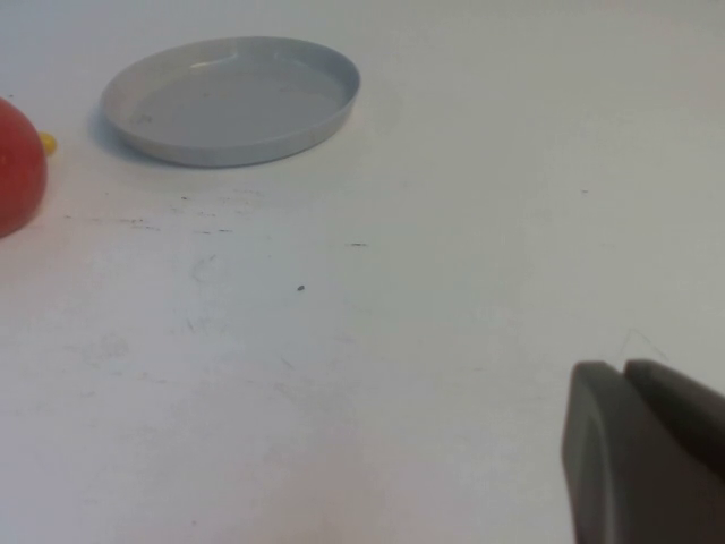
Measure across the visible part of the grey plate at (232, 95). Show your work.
Actual size ≈ 17.6 cm
Edges: (100, 109), (356, 95)
Size in the image = sqrt((356 - 100)^2 + (109 - 95)^2) = 256 px
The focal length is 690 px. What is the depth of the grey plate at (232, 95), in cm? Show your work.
Distance from the camera = focal length * actual size / size in the image = 690 * 17.6 / 256 = 47.4 cm
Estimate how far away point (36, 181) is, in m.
0.38
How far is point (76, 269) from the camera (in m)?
0.37
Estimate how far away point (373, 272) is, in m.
0.35
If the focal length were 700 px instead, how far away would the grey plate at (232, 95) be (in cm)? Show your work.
Distance from the camera = focal length * actual size / size in the image = 700 * 17.6 / 256 = 48.1 cm
